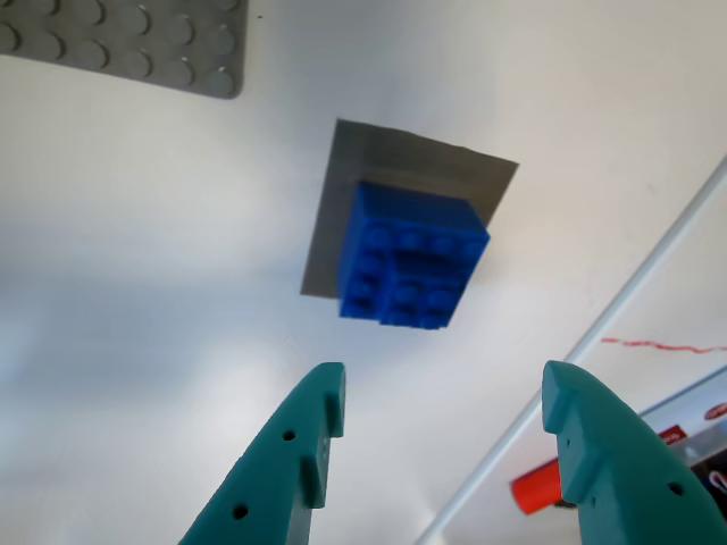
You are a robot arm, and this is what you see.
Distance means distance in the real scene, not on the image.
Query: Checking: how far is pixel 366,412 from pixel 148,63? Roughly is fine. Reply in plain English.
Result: It's about 13cm.
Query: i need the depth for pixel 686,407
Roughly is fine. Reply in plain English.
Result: About 17cm.
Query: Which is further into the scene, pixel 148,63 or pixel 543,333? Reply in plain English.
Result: It would be pixel 543,333.
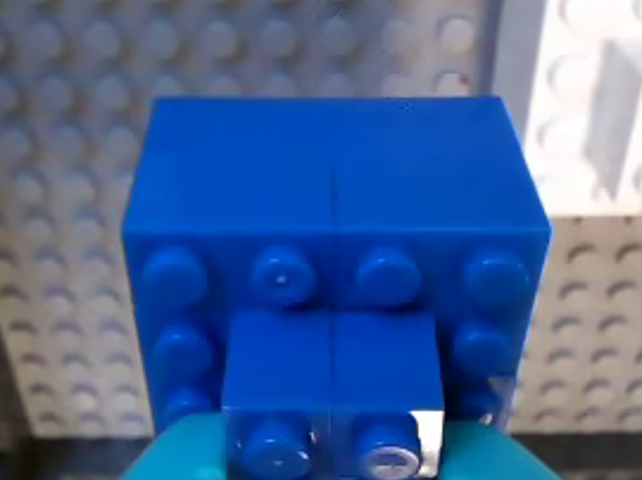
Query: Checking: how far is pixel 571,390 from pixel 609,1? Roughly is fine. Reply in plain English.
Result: It's about 8cm.
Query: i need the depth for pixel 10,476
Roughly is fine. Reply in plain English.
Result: About 14cm.
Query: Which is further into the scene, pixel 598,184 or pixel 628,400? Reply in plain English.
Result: It would be pixel 628,400.
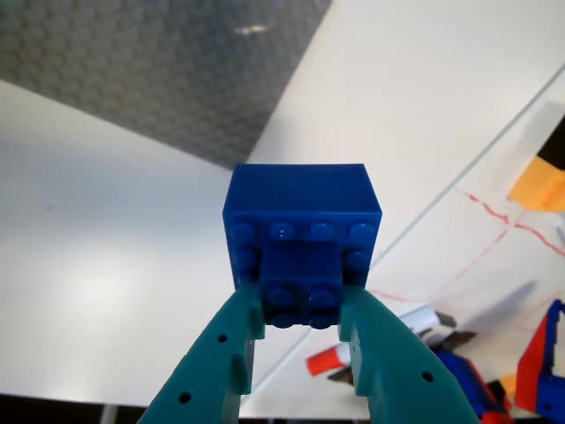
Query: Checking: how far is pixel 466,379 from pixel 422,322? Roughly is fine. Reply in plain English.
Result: It's about 8cm.
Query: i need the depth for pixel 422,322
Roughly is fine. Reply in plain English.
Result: About 28cm.
